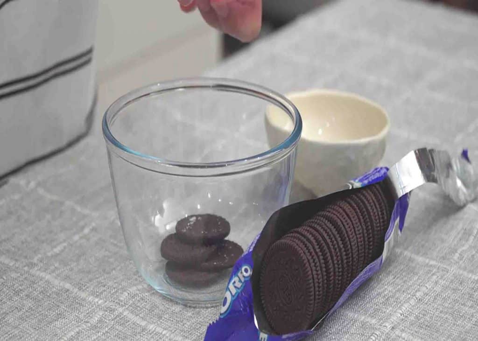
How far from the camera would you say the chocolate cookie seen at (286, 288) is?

Close to 56 centimeters.

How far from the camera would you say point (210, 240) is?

Close to 60 centimeters.

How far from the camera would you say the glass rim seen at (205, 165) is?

Close to 56 centimeters.

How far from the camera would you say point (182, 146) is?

Close to 71 centimeters.

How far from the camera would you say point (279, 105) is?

Close to 65 centimeters.

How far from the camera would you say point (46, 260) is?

Close to 63 centimeters.

